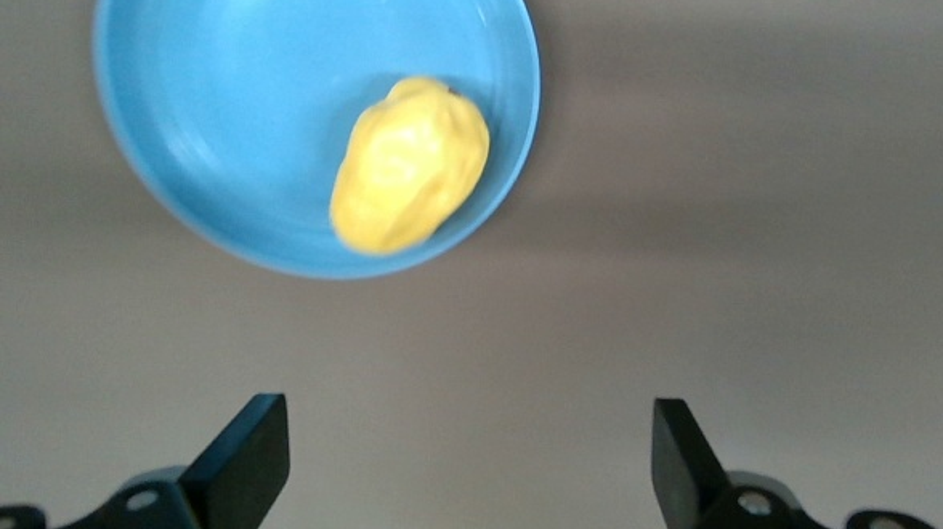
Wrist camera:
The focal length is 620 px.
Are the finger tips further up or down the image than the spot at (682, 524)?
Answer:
up
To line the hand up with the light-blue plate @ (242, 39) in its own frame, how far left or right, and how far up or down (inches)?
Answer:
left 4.7 in, up 4.5 in
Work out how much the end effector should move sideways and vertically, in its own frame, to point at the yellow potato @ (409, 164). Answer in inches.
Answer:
left 1.4 in, up 2.2 in
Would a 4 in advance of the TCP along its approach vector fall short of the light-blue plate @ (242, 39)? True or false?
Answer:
true
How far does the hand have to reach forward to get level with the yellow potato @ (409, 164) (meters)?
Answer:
roughly 0.117 m
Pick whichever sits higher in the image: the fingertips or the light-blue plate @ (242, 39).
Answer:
the light-blue plate @ (242, 39)
